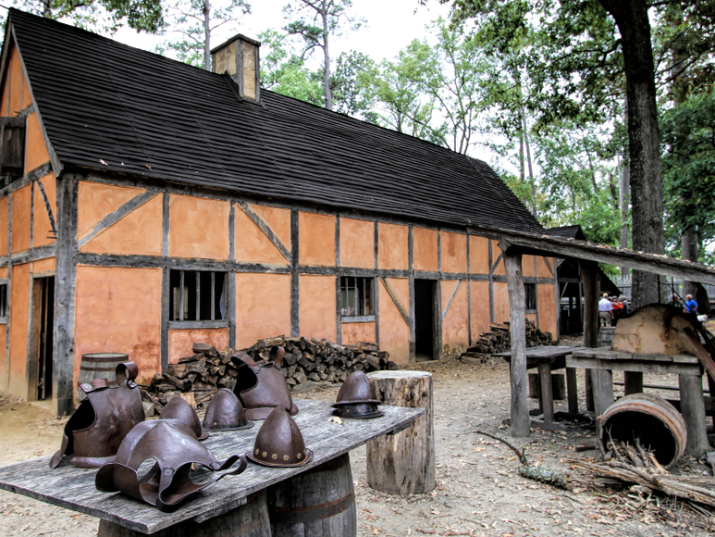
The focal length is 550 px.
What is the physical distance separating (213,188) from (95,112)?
91.8 inches

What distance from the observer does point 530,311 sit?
1702 centimetres

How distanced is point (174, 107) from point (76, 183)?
11.4 feet

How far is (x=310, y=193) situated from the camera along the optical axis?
10940mm

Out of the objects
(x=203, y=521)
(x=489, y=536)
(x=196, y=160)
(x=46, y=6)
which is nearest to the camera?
(x=203, y=521)

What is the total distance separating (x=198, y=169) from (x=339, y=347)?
4.20 meters

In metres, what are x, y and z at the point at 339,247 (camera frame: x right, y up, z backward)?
(-0.40, 0.44, -11.54)

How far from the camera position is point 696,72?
15.2m

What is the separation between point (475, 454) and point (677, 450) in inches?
75.1

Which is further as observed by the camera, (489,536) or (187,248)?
(187,248)

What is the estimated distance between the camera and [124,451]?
7.02ft

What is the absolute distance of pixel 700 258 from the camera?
112ft

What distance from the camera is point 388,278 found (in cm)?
1263

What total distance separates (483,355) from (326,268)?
5.17m

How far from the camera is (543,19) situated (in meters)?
14.1

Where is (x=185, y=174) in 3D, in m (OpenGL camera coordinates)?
(-2.85, 1.56, -8.87)

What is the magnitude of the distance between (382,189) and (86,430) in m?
11.4

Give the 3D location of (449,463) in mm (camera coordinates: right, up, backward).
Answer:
(966, -2050, -5896)

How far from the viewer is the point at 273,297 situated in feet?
33.2

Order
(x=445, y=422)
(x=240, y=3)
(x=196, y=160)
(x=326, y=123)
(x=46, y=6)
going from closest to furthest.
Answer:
(x=445, y=422), (x=196, y=160), (x=326, y=123), (x=46, y=6), (x=240, y=3)

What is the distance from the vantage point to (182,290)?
886 cm

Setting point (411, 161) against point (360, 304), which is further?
point (411, 161)

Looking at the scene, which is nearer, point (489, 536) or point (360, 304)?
point (489, 536)
